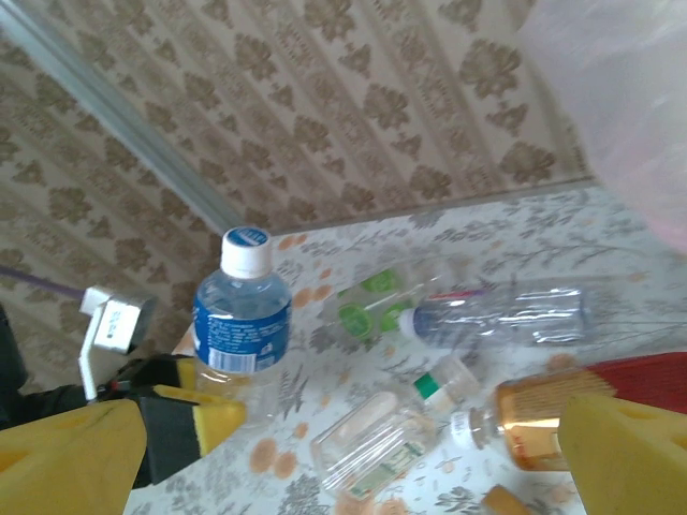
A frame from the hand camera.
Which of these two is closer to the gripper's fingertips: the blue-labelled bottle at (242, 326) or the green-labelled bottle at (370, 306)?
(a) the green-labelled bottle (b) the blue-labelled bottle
b
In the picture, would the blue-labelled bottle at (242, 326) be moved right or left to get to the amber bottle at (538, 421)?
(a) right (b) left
a
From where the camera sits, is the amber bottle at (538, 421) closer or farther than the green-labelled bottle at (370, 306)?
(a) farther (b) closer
b
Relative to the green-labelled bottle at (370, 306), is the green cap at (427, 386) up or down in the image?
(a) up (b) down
b
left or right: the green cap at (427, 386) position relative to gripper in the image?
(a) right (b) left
a
